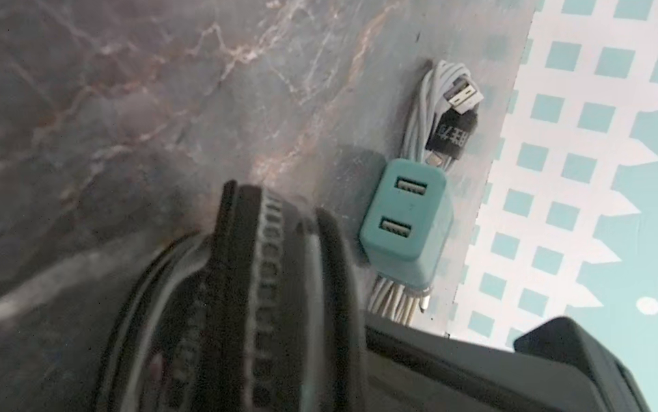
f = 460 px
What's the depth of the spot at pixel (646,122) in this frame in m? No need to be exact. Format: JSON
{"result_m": 0.62}

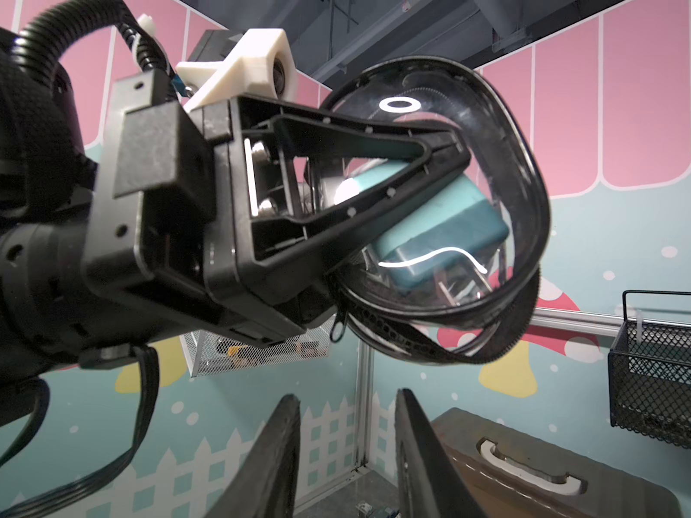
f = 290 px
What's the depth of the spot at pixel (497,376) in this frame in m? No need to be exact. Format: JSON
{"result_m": 0.60}

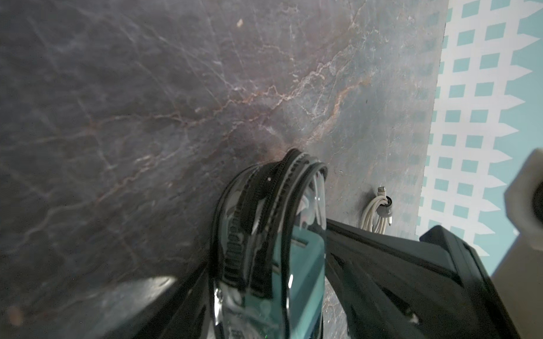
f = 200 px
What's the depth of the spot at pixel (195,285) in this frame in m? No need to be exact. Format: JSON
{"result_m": 0.08}

